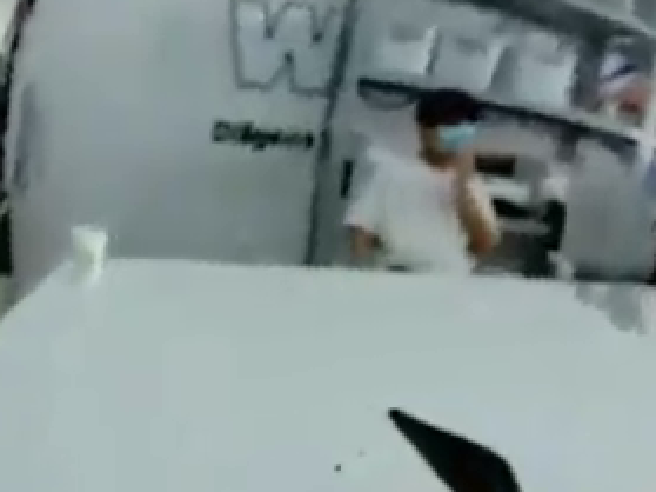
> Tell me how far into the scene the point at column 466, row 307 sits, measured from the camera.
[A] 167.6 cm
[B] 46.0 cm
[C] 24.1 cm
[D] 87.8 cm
[B] 46.0 cm
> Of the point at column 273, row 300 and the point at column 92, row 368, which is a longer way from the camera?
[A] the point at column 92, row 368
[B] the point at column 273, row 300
[B] the point at column 273, row 300
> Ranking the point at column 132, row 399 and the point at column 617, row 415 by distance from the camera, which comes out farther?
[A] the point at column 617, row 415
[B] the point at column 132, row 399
[A] the point at column 617, row 415
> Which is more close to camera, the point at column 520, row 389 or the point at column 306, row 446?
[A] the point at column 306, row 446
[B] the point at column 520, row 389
[A] the point at column 306, row 446
